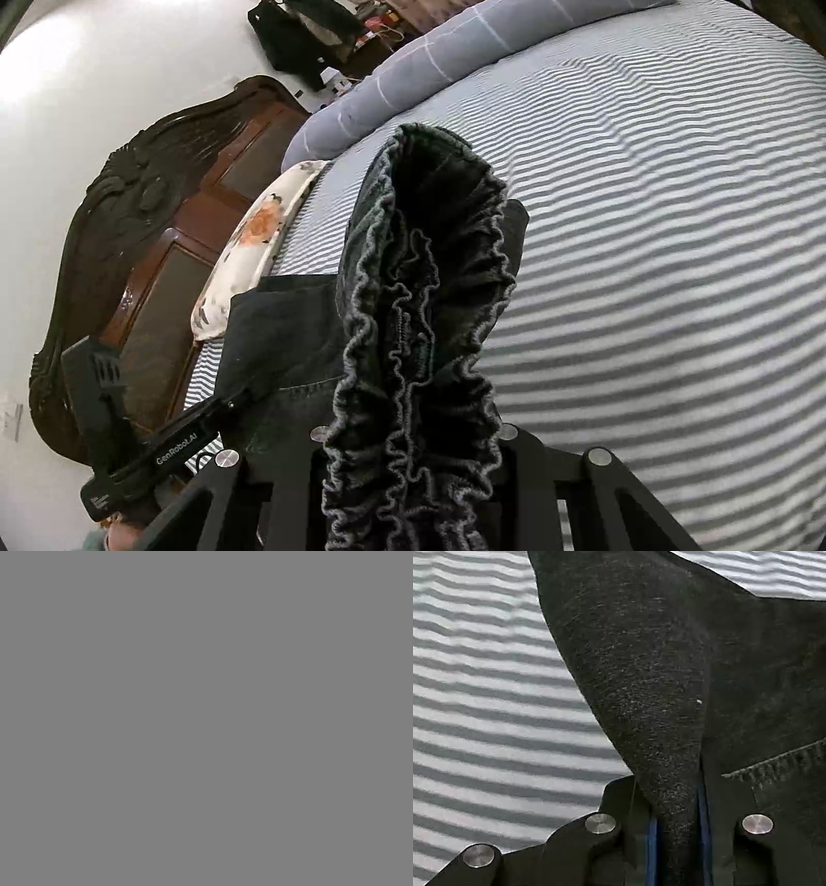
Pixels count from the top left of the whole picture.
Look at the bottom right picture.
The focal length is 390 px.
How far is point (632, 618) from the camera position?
0.368ft

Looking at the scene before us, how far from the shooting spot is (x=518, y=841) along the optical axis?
0.223 metres

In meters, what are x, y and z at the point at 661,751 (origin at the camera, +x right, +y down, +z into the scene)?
(0.010, 0.008, 0.099)

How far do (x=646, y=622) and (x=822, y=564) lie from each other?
1.241 feet

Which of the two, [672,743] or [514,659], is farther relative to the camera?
[514,659]

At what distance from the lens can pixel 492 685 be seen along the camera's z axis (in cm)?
27.1

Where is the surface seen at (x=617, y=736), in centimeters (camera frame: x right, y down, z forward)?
(0.0, 0.5, 10.5)

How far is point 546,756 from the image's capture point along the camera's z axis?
252 mm

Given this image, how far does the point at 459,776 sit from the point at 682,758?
0.186 meters

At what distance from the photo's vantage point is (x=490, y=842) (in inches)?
8.67

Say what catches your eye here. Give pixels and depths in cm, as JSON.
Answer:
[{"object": "striped bed", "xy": [419, 608], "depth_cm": 29.6}]

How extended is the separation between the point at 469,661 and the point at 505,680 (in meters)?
0.033

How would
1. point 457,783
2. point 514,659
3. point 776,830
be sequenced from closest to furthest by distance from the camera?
point 776,830 < point 457,783 < point 514,659

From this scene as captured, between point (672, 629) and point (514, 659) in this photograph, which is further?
point (514, 659)

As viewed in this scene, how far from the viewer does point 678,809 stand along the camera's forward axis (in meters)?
0.092

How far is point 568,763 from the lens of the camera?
25.1cm

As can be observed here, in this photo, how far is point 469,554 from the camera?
13.03 inches
